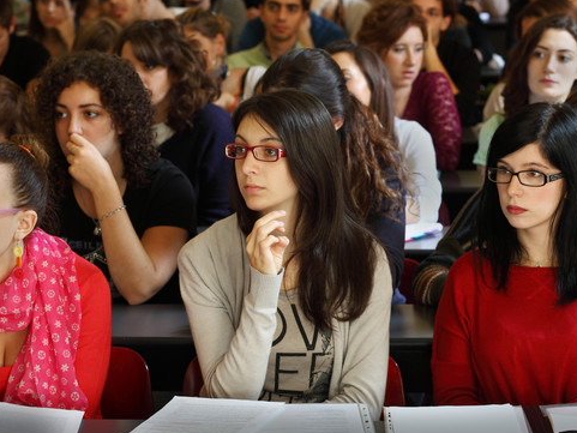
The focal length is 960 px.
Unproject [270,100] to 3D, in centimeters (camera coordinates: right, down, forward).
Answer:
(-4, -25, 207)

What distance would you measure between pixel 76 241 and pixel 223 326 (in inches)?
32.0

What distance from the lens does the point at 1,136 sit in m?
3.33

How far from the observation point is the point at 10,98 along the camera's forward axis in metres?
3.38

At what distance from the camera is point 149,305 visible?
2586 mm

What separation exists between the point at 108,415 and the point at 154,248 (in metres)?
0.55

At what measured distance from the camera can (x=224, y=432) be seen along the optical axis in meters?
1.74

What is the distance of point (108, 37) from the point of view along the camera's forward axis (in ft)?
14.1

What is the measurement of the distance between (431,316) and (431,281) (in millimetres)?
93

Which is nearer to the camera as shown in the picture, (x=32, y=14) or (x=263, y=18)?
(x=263, y=18)

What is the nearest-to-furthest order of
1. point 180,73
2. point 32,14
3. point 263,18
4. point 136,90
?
point 136,90
point 180,73
point 263,18
point 32,14

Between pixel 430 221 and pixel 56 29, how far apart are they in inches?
139

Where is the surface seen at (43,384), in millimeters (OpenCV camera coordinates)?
(-518, 355, 2034)

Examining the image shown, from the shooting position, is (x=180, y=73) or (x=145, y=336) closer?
(x=145, y=336)

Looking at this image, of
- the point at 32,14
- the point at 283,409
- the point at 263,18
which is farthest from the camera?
the point at 32,14

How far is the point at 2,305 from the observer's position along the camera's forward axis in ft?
6.76

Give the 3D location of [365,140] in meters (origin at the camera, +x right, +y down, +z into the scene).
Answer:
(0.21, -0.21, 2.66)

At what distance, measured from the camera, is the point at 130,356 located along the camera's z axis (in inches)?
86.2

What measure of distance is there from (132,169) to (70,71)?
12.7 inches

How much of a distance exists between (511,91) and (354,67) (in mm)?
867

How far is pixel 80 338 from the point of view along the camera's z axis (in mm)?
2088

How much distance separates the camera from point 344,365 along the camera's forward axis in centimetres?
209

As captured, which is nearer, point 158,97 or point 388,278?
point 388,278
